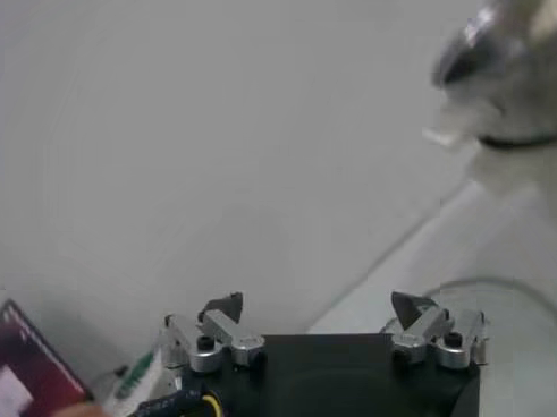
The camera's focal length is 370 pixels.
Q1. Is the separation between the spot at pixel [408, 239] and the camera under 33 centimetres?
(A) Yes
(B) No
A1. B

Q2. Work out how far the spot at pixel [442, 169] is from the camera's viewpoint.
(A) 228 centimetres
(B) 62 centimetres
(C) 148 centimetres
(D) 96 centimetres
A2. B

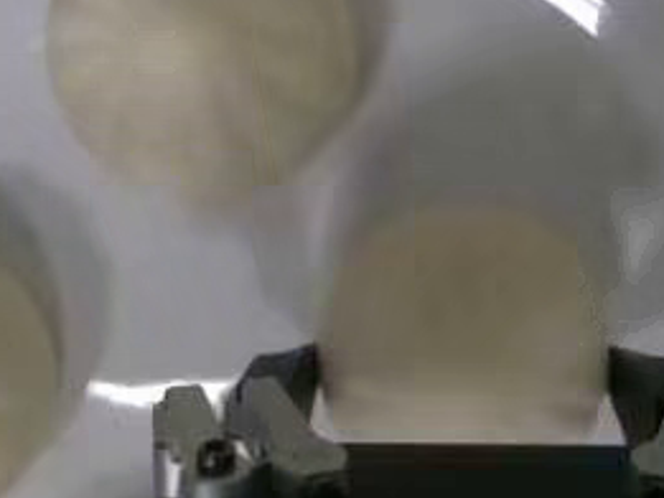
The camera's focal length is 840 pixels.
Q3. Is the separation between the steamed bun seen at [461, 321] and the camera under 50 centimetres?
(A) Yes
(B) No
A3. A

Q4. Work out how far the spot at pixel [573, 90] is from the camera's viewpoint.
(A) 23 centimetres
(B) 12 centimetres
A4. A

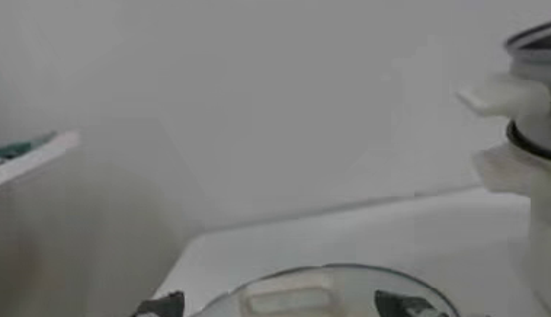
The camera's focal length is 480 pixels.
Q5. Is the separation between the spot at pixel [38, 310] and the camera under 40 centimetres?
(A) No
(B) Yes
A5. A

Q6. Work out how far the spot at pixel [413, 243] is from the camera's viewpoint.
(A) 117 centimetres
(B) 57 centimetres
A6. B

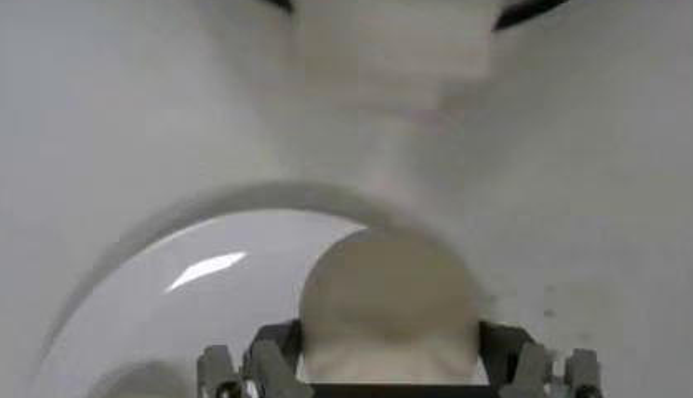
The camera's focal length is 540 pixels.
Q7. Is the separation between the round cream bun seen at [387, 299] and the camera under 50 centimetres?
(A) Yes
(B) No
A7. A

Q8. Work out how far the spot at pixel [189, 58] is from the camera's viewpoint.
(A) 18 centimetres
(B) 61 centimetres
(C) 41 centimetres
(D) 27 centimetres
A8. C

